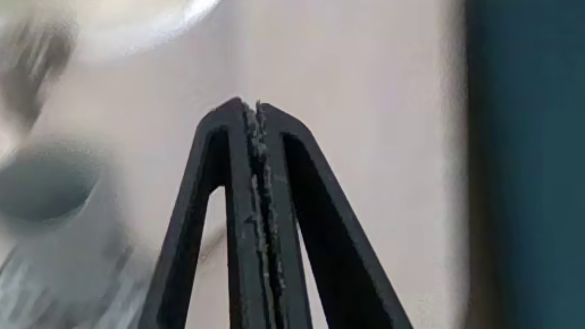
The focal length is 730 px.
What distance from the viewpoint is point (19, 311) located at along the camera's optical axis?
0.518 m

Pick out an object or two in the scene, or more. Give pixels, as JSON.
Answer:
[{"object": "cup", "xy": [50, 214]}]

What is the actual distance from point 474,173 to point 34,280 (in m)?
0.871

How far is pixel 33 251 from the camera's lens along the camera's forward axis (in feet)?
1.516

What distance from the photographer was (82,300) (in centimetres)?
51.0

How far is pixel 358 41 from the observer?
817 millimetres

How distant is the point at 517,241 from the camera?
103.1cm

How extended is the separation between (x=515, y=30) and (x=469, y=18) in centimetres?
8.3

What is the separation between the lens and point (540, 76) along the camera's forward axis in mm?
1269

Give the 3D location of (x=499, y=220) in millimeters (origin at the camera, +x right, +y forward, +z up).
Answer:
(292, 1109, -82)

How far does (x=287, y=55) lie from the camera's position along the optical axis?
2.635ft

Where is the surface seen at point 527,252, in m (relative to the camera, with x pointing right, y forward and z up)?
(0.303, 1.014, -0.117)

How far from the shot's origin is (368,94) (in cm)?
75.9

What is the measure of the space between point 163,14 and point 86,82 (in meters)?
0.066
